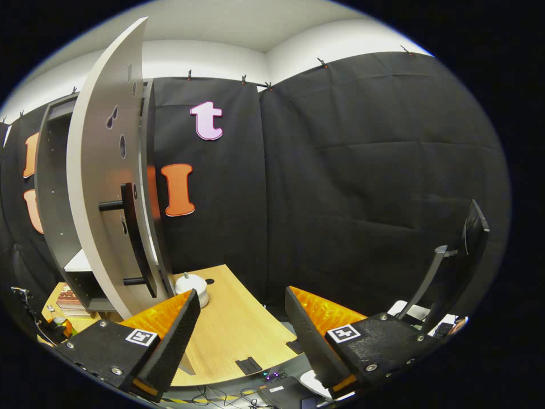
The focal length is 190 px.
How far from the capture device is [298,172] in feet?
1.283

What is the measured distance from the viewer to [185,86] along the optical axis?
0.312 m

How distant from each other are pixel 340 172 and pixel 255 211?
23.8 centimetres

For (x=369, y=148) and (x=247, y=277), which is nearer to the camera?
(x=369, y=148)

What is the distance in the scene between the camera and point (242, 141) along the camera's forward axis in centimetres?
41.5

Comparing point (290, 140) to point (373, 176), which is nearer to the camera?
point (373, 176)

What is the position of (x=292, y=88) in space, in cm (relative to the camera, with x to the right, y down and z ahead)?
(6.5, -31.9, 35.5)

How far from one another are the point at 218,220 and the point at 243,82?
0.433 metres

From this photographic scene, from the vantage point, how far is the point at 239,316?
22.5 centimetres

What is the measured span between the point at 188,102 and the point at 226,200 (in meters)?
0.289

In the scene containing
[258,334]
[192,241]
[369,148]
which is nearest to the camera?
[258,334]

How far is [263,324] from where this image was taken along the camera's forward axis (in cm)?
20.7

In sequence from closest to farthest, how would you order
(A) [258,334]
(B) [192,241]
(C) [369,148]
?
(A) [258,334]
(C) [369,148]
(B) [192,241]

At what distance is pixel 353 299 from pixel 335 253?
0.125 meters

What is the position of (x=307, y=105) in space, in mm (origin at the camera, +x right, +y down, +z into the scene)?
(88, -242, 336)

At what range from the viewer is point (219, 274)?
1.201 feet

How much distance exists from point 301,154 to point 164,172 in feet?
0.975

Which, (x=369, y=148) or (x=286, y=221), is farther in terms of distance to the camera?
(x=286, y=221)

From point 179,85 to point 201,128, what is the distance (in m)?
0.153

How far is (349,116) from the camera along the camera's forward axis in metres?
0.273

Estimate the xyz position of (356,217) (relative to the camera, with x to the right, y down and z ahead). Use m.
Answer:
(0.151, 0.024, 0.299)

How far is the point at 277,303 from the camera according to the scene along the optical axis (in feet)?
1.595

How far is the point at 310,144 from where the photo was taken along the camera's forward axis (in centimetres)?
35.4
